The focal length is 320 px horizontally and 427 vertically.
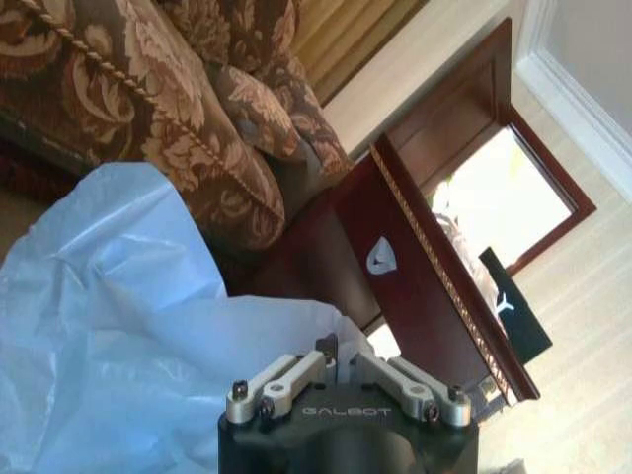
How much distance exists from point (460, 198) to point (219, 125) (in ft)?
9.154

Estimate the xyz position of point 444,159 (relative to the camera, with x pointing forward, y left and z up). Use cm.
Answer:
(310.9, -120.5, 58.2)

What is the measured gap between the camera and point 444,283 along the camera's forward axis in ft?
1.979

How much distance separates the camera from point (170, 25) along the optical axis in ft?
3.527

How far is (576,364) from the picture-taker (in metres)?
2.440

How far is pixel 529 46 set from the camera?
3.040 meters

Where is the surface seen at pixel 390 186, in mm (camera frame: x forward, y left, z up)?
(690, -150, 86)

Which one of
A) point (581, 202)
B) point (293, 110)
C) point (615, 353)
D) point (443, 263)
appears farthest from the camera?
point (581, 202)

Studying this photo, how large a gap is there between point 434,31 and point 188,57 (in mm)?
2341

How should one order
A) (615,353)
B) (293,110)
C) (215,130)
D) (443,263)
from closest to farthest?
(443,263) → (215,130) → (293,110) → (615,353)

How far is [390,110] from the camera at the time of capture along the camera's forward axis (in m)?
2.705

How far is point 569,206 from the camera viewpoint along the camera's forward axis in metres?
2.747

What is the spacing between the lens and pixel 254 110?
3.937ft

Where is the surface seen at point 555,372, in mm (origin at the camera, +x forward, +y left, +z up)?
(2473, -1823, -776)

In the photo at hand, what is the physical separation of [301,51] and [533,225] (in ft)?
7.882

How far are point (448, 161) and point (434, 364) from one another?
2.892 meters

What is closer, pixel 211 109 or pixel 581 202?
pixel 211 109

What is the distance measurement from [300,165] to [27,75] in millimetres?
919

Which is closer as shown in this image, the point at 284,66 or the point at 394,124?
the point at 284,66

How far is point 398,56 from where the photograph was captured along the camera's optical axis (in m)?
2.796

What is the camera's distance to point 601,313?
2.463 metres

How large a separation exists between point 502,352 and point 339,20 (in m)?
3.033

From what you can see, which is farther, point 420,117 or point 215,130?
point 420,117
